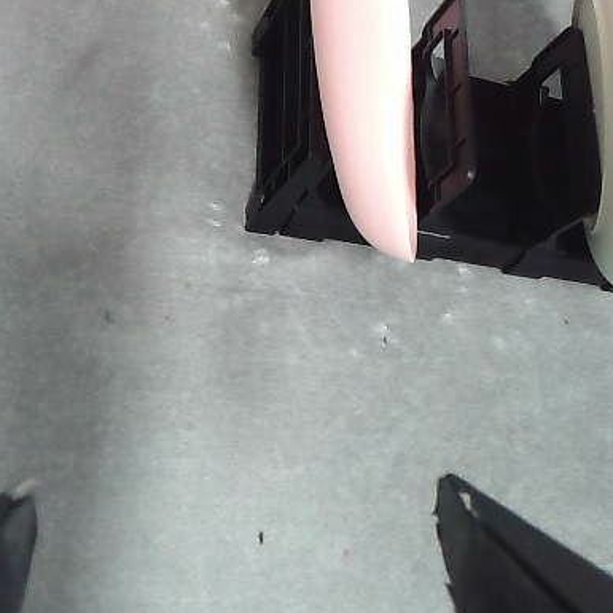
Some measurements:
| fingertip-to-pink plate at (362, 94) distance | 178 millimetres |
